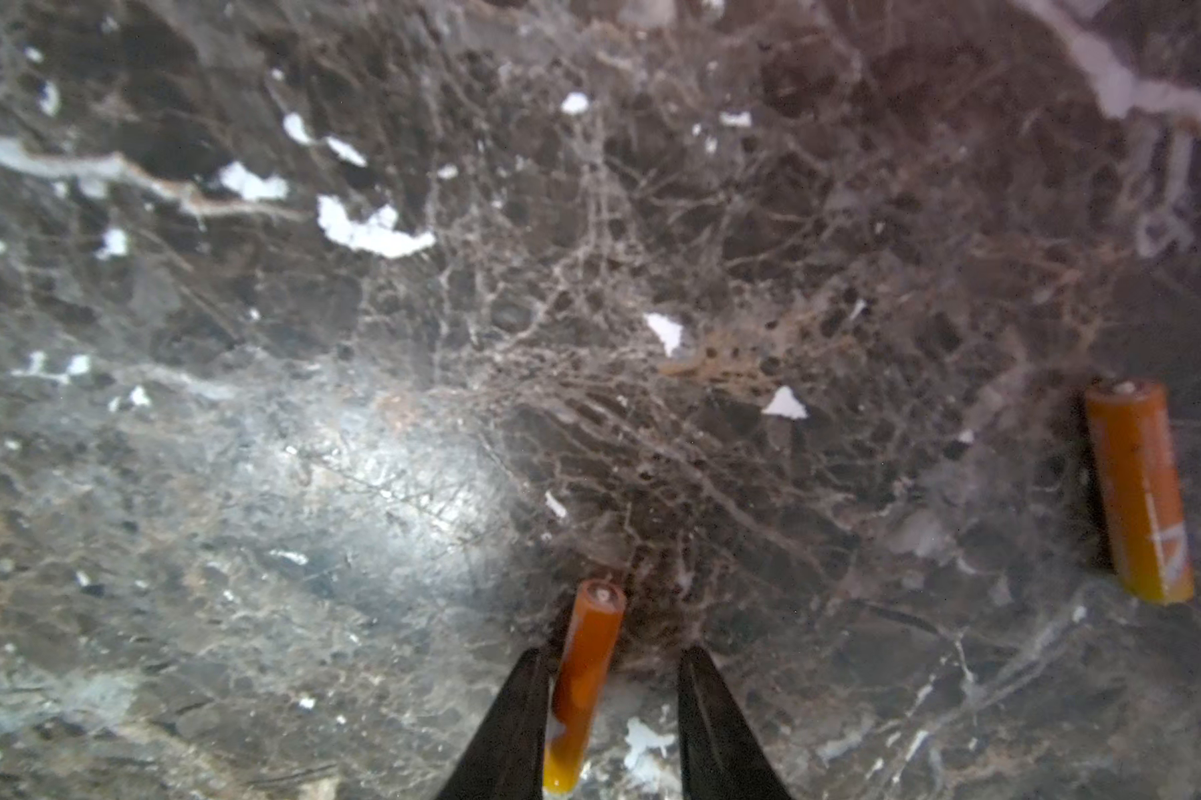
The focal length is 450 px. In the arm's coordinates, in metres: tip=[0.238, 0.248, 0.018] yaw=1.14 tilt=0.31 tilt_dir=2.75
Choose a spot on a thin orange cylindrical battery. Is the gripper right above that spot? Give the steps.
Thin orange cylindrical battery: pixel (1125, 405)
Spot straight below the gripper: (605, 673)
Error right in the picture ≈ 0.098 m
Error up in the picture ≈ 0.054 m
Picture right, in the arm's axes = (cos(yaw), sin(yaw)) = (cos(1.14), sin(1.14)) = (0.418, 0.909)
Picture up, in the arm's axes = (-sin(yaw), cos(yaw)) = (-0.909, 0.418)
Move = error right * picture right + error up * picture up = 0.098 * (0.418, 0.909) + 0.054 * (-0.909, 0.418) = (-0.008, 0.112) m
Goal = tip + move = (0.238, 0.248) + (-0.008, 0.112) = (0.230, 0.360) m
Length of the move = sqrt((-0.008)^2 + 0.112^2) = 0.112 m
Lined up (within 0.02 m)? 0.112 >= 0.02, so no
